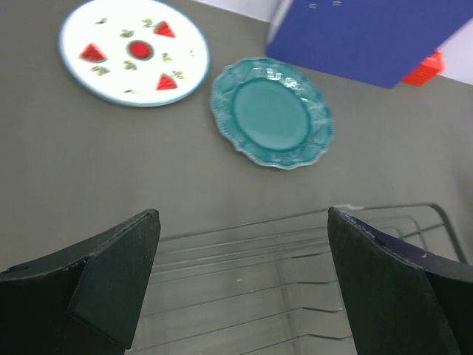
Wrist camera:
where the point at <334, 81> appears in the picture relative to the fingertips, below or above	above
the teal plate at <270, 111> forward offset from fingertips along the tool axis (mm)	303
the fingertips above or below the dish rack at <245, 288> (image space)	above
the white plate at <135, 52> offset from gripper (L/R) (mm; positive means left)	163
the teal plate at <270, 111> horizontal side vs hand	right
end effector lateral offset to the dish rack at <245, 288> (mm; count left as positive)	-5
